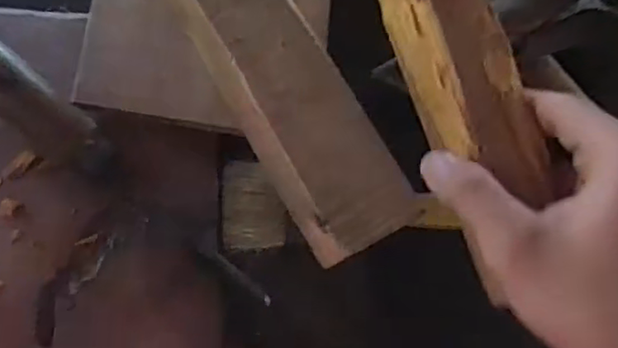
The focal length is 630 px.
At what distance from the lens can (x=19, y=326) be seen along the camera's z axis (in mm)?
299

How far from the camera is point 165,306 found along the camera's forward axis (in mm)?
313

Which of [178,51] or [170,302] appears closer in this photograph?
[170,302]

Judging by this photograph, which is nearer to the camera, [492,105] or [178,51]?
[492,105]

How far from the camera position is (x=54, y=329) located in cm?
30.2

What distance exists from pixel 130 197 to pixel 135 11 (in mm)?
112

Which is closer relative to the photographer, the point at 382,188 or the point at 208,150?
the point at 382,188

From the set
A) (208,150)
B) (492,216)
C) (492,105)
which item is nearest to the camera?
(492,216)

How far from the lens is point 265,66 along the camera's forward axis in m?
0.315

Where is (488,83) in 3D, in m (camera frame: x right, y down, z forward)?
(0.079, -0.041, 0.303)

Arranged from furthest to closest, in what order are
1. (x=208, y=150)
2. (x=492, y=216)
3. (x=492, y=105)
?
(x=208, y=150)
(x=492, y=105)
(x=492, y=216)

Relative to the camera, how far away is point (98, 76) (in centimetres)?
34.3

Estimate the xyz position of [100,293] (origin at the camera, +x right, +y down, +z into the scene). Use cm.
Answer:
(-10.8, 6.2, 31.2)

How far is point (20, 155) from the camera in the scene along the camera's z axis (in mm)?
324

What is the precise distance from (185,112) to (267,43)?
0.064 meters

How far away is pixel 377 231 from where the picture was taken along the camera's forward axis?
0.305 meters

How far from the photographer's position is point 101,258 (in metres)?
0.318

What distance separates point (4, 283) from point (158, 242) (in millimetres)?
82

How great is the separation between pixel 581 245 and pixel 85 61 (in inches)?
10.21

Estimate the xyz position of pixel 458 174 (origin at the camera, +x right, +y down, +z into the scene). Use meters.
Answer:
(0.061, 0.000, 0.285)

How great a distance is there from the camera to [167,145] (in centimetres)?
34.0

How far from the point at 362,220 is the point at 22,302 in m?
0.175

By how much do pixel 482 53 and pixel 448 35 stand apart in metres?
0.017
